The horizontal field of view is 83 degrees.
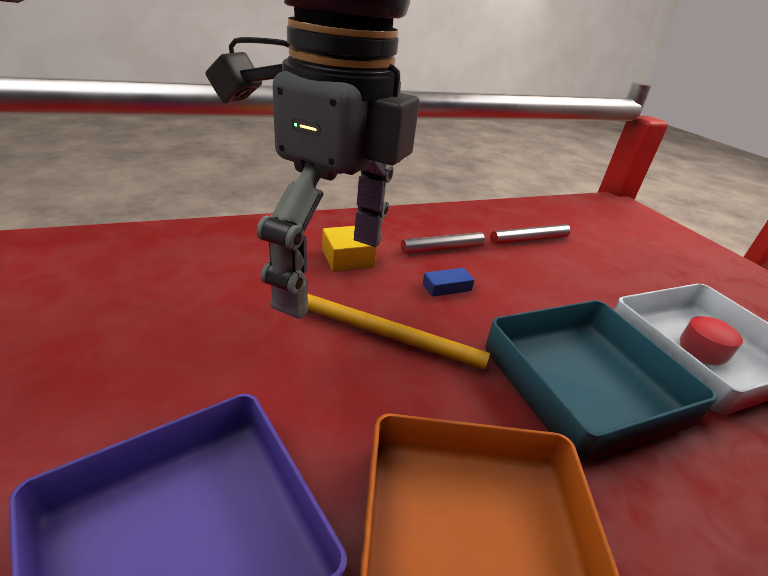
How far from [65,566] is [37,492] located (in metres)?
0.041

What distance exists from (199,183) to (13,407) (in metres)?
2.609

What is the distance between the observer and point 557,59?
469.6 centimetres

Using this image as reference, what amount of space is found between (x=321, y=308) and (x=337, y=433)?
13.2cm

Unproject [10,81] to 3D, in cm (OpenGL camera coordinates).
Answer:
(-36.0, 19.9, -42.0)

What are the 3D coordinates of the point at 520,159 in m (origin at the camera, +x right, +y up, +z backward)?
(1.170, 1.102, -3.731)

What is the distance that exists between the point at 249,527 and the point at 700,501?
29.7cm

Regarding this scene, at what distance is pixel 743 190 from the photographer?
3.646 m

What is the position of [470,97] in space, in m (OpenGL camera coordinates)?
(0.118, 0.260, -0.595)

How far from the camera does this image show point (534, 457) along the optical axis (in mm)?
301

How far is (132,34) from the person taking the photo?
3319mm

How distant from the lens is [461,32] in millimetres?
4177

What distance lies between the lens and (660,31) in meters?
4.952

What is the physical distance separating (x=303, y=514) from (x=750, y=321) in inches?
18.40

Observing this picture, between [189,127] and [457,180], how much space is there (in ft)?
7.252

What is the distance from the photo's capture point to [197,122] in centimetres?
366.9

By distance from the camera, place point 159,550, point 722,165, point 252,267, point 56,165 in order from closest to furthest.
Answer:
1. point 159,550
2. point 252,267
3. point 56,165
4. point 722,165

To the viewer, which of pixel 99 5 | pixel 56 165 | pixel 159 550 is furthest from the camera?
pixel 99 5

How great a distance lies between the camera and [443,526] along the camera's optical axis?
0.859 ft

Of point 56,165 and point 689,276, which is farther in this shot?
point 56,165

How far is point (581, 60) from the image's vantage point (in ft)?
15.766

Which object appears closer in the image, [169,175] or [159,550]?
[159,550]

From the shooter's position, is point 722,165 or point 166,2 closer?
point 166,2
